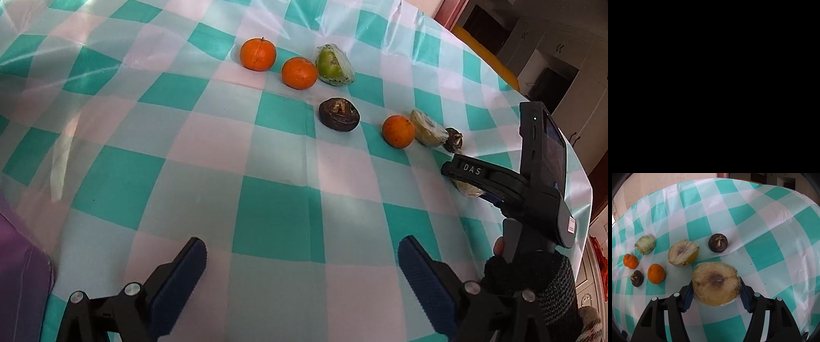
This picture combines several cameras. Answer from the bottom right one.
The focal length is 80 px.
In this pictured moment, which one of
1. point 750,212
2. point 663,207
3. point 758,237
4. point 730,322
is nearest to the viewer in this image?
point 730,322

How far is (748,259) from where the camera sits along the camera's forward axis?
14.1cm

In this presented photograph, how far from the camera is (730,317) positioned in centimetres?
9.0

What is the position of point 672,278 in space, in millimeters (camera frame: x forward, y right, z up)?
(130, -84, -36)

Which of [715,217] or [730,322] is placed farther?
[715,217]

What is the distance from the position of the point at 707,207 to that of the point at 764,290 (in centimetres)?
23.0

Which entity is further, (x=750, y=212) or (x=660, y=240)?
(x=660, y=240)

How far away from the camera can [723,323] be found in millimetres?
86

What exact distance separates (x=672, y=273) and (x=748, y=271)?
142 millimetres

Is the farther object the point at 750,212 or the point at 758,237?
the point at 750,212

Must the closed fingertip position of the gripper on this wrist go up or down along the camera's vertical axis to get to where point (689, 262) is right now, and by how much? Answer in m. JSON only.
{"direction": "up", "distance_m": 0.031}

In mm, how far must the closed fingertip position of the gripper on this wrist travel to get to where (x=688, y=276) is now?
51

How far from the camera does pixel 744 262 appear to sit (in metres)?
0.143

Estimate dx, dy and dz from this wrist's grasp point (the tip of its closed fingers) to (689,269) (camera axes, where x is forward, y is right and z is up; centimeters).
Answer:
(1.3, -5.2, 1.8)

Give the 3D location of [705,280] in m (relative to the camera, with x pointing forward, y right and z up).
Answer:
(0.092, -0.013, -0.026)

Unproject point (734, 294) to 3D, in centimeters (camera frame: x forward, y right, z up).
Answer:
(8.7, 2.1, -4.2)

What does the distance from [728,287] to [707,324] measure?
0.064 metres

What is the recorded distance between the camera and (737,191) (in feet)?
0.548

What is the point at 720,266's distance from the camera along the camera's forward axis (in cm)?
10.8

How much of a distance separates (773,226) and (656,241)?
29.0 cm

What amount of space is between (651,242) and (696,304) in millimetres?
202

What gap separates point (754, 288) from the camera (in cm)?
11.7

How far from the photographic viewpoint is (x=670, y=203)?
0.552 feet

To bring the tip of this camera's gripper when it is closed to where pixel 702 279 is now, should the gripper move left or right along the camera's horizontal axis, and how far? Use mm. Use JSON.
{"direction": "left", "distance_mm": 18}

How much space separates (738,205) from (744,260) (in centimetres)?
14.3

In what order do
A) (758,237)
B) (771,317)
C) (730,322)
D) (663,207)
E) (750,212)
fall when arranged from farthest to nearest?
(663,207) → (750,212) → (758,237) → (730,322) → (771,317)

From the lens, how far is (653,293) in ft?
0.353
